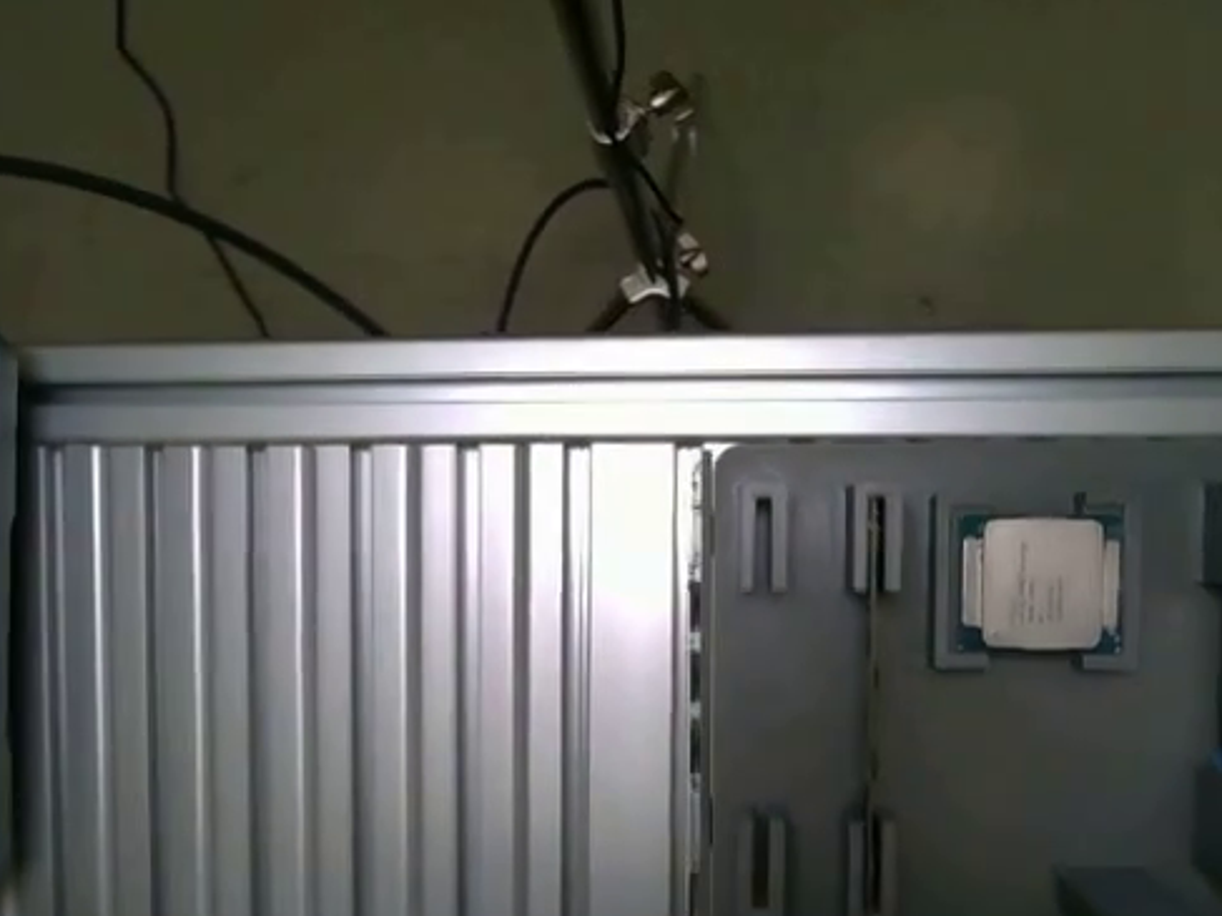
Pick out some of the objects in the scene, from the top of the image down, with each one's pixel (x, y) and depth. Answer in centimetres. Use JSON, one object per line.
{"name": "gray plastic block", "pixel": [947, 515], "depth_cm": 32.2}
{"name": "gray plastic block", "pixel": [764, 540], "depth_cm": 32.1}
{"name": "gray plastic block", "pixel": [884, 568], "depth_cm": 31.4}
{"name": "gray plastic block", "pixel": [1130, 588], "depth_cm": 31.5}

